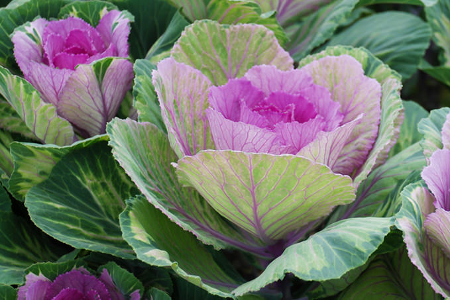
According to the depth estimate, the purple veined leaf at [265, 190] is 73.8 cm from the camera.
